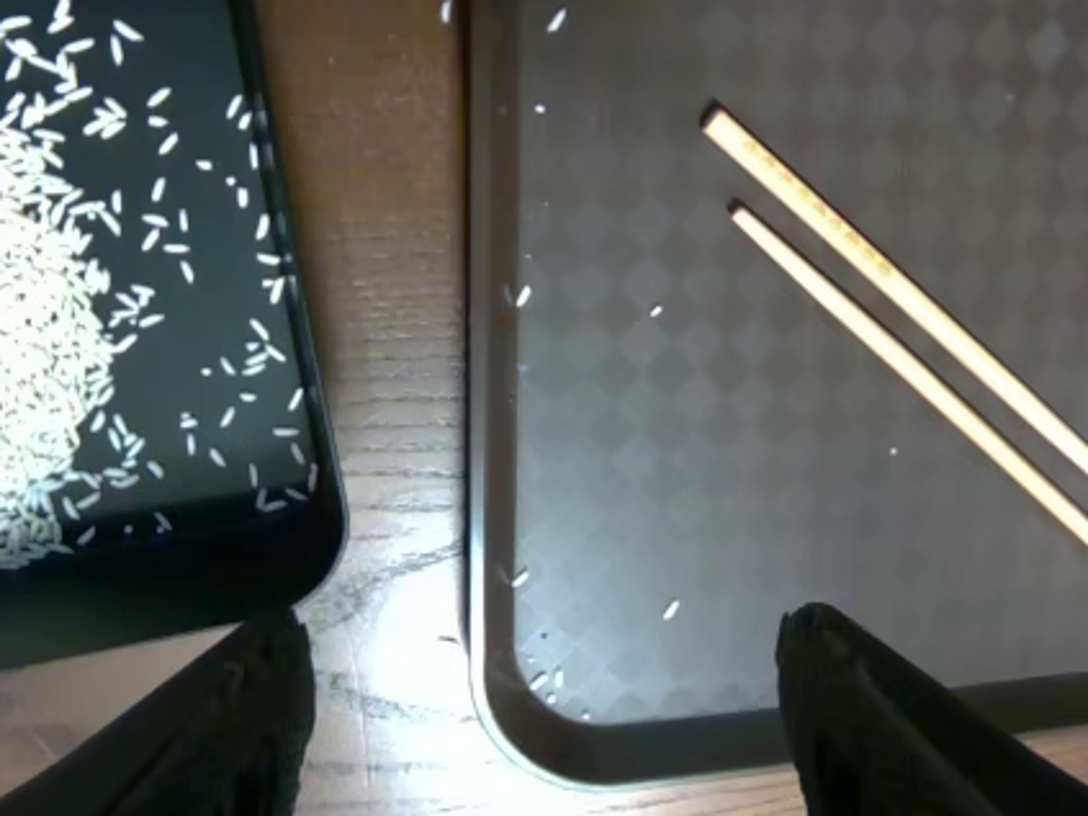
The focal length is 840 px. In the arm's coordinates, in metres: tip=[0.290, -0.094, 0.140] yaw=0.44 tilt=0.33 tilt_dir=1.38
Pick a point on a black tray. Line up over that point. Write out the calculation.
Black tray: pixel (1037, 68)
Going straight down, the gripper lands at: (430, 373)
Offset right in the image ≈ 0.186 m
Offset up in the image ≈ 0.093 m
Image right, in the arm's axes = (cos(yaw), sin(yaw)) = (cos(0.44), sin(0.44)) = (0.905, 0.426)
Image up, in the arm's axes = (-sin(yaw), cos(yaw)) = (-0.426, 0.905)
Move = offset right × image right + offset up × image up = 0.186 × (0.905, 0.426) + 0.093 × (-0.426, 0.905) = (0.129, 0.163) m
New position = tip + move = (0.290, -0.094) + (0.129, 0.163) = (0.419, 0.069) m
Length of the move = √(0.129² + 0.163²) = 0.208 m
Lined up before moving (within 0.02 m)? 0.208 ≥ 0.02, so no
